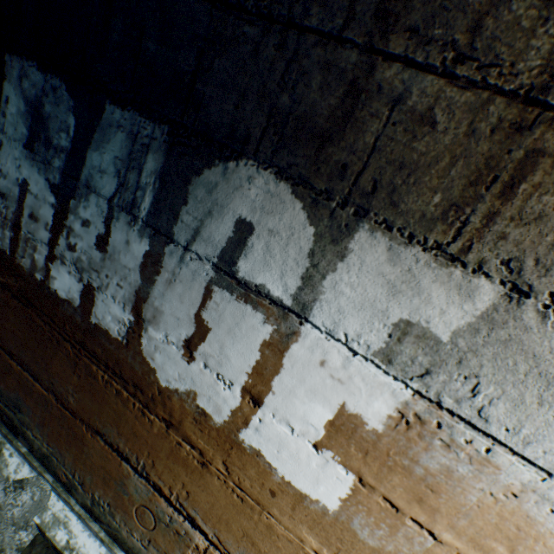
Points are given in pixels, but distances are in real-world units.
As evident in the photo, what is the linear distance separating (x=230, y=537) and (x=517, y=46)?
63.9 inches

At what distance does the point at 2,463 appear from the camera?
1.43 metres

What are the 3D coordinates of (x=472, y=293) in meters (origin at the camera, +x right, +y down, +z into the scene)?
(0.46, 0.04, 0.65)

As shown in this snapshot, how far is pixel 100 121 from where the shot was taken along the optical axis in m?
0.98

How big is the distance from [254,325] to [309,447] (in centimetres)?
41

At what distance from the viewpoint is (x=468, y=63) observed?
579 mm

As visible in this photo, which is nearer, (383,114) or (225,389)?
(383,114)

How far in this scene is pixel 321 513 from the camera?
0.87 meters

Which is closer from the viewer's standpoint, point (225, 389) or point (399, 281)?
point (399, 281)

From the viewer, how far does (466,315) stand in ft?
2.17

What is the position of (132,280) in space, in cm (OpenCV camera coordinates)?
(-53, 1, 103)

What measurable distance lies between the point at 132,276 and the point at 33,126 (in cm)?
75

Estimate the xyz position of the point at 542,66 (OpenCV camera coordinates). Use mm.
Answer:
(514, -408, 536)

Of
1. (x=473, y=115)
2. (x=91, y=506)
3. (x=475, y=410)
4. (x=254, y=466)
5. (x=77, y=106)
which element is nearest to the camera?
(x=473, y=115)

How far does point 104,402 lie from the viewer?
1176mm

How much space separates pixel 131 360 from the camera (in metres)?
1.08

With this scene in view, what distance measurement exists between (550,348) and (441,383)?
0.77 feet

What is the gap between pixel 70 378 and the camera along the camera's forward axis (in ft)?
4.06

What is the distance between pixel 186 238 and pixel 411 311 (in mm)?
709

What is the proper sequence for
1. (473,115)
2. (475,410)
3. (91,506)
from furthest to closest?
(91,506) → (475,410) → (473,115)

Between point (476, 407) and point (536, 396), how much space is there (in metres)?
0.12

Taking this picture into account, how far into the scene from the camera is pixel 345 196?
722 mm

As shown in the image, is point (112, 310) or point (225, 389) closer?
point (225, 389)
